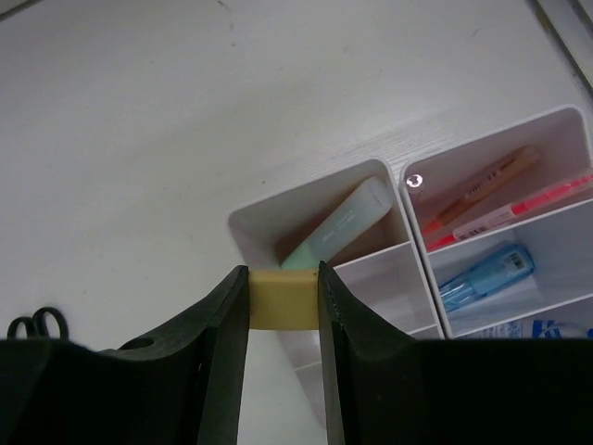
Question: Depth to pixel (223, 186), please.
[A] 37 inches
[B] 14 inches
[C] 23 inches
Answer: B

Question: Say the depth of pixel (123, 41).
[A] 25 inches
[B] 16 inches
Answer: B

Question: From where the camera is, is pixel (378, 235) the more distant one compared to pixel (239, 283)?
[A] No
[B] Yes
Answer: B

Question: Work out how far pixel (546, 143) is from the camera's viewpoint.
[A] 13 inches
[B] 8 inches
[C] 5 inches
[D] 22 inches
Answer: B

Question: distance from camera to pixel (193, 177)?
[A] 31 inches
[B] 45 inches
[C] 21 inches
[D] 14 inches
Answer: D

